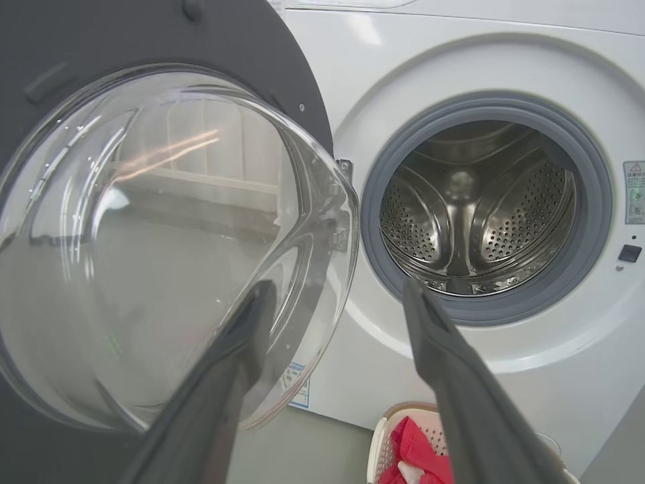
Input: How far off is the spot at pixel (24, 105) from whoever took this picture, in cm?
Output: about 15 centimetres
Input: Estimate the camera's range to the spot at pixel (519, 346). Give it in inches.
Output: about 19 inches
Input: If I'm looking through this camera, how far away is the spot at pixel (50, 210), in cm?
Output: about 16 centimetres
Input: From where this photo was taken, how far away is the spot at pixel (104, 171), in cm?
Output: about 17 centimetres
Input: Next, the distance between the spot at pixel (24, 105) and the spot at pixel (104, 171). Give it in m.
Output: about 0.04 metres
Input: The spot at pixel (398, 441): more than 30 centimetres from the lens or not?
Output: yes
